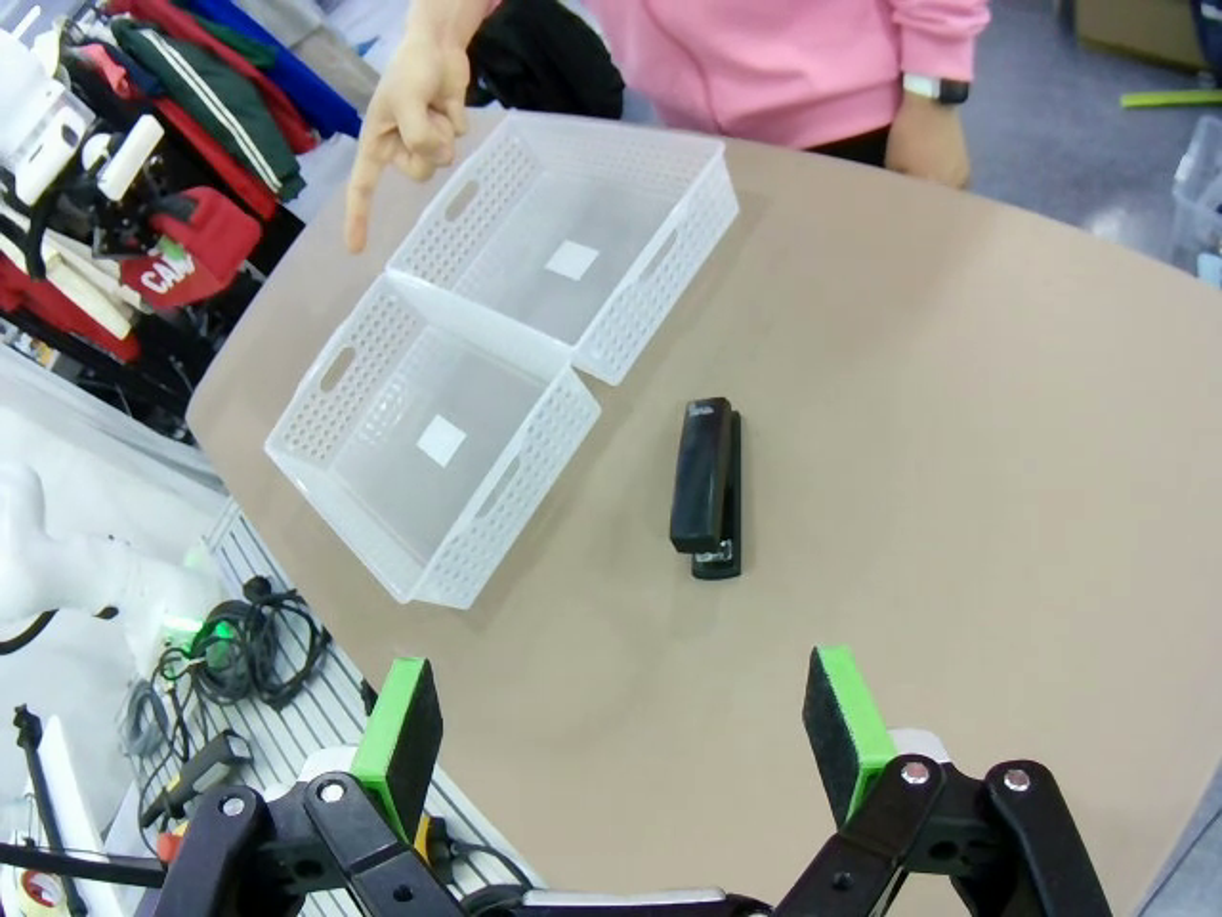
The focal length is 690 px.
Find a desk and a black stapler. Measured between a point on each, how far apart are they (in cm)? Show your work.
Desk: at (993, 478), depth ≈ 38.8 cm
Black stapler: at (705, 486), depth ≈ 42.1 cm
Difference across the image ≈ 18.1 cm
Depth difference = 42.1 - 38.8 = 3.3 cm
Distance = √(difference across the image² + depth difference²) = √(18.1² + 3.3²) = 18.4 cm
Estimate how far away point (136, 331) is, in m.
1.66
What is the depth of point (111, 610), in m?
0.76
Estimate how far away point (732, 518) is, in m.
0.44
